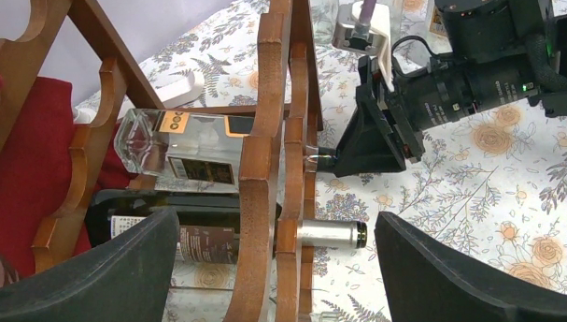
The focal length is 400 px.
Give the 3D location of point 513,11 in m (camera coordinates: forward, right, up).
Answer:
(0.282, 0.162, 0.105)

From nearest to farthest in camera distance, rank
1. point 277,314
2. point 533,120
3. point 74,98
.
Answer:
point 277,314
point 533,120
point 74,98

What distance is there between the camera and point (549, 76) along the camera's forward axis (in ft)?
0.983

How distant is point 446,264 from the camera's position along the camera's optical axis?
9.3cm

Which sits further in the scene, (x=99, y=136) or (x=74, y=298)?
(x=99, y=136)

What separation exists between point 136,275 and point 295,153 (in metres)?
0.246

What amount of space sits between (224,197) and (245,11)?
0.381 m

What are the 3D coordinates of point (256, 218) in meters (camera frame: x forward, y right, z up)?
(0.202, -0.014, -0.029)

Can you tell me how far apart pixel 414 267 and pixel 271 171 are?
0.372ft

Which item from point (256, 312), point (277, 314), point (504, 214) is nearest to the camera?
point (256, 312)

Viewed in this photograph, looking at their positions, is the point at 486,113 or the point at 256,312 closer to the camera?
the point at 256,312

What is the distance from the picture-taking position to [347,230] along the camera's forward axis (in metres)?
0.407

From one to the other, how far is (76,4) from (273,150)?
0.914 feet

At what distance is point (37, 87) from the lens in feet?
1.124

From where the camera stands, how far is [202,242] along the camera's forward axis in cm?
39.4

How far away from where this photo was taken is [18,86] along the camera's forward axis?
0.993 feet

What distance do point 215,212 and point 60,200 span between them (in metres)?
0.144

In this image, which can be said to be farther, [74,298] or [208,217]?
[208,217]

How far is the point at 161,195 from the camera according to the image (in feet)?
1.411

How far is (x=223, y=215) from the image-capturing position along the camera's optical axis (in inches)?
16.12

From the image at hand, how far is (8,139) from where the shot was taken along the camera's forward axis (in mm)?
318

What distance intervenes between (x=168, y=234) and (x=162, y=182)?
333 mm

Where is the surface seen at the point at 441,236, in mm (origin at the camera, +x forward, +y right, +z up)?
(429, 170, -81)
